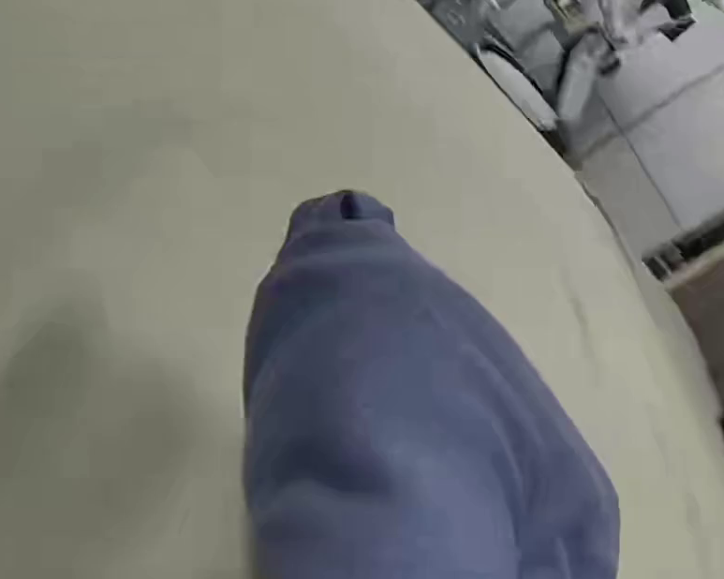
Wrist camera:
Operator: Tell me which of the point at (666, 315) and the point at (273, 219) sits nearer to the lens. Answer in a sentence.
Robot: That's the point at (273, 219).
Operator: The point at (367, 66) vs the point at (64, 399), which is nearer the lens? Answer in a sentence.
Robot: The point at (64, 399) is in front.
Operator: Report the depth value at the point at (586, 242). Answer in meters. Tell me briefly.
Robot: Looks like 0.766 m.
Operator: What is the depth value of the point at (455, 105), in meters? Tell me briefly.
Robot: 0.612 m from the camera.
